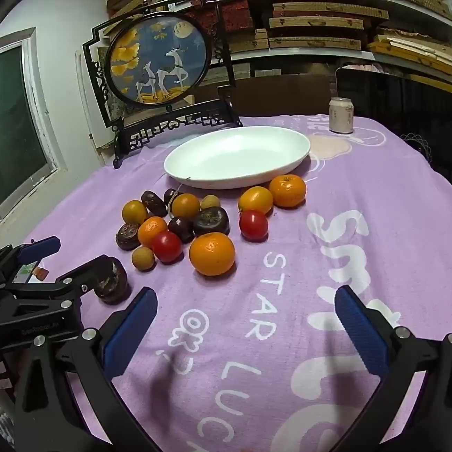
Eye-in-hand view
Is the orange seen at (211, 251) small enough across to fit a 1.7 cm opening? Write 1 for yes and 0 for no.

0

Which one is more distant from the lens: the white oval plate or the orange seen at (211, 251)?

the white oval plate

how far is it the dark fruit seen at (152, 201) to the white oval plate seen at (236, 157)
I need it in cm.

19.4 cm

camera to the dark fruit seen at (152, 201) distance pls
I need it in cm.

26.0 cm

